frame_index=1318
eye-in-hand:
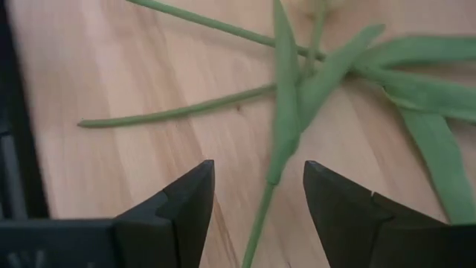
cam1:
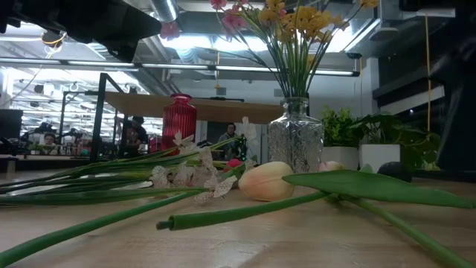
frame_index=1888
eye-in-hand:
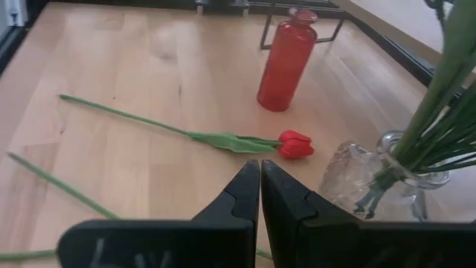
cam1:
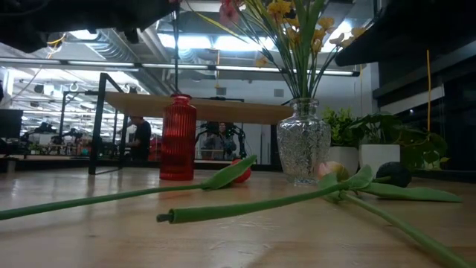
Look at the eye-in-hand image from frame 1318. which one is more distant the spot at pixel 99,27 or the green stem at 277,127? the spot at pixel 99,27
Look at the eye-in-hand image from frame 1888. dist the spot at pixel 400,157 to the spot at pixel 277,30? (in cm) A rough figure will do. approximately 21 centimeters
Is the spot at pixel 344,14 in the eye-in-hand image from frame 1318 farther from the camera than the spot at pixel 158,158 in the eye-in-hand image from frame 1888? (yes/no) no
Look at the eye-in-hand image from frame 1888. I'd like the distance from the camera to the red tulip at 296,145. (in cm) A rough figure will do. approximately 29 centimeters
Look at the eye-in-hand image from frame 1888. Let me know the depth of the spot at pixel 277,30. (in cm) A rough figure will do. approximately 30 centimeters
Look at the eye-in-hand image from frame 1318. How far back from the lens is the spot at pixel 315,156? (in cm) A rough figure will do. approximately 14 centimeters
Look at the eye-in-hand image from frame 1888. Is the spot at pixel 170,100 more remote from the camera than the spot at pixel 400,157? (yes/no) yes
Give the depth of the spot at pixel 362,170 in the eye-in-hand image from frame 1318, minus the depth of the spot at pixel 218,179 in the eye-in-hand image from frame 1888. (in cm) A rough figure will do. -13 centimeters
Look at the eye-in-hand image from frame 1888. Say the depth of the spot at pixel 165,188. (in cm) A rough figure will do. approximately 25 centimeters
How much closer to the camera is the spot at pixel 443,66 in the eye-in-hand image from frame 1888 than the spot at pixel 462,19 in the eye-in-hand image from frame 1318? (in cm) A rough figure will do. 4 centimeters
